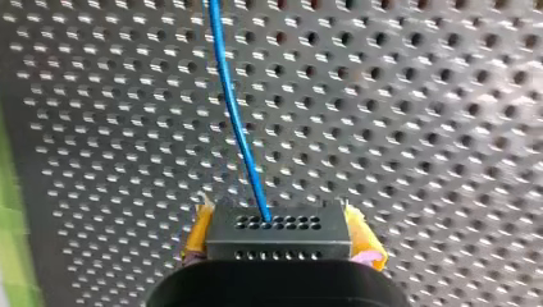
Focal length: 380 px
### How far into the scene is point column 131, row 122, counting from the camera? Report lengths in centimeters. Number only.
28.5

### i need the depth for point column 218, row 275
Report lengths in centimeters. Number only.
8.4

### camera to point column 123, row 45 distance pls
Report lengths in centimeters. Number only.
26.2

### Depth to point column 414, row 165, please. Report lengths in centimeters. Number only.
25.5

### I want to know how far point column 356, row 173 is from the camera. Report lengths in centimeters. Number only.
26.5

### Which of these two is further from the camera: point column 436, row 101, point column 73, row 78?
point column 73, row 78

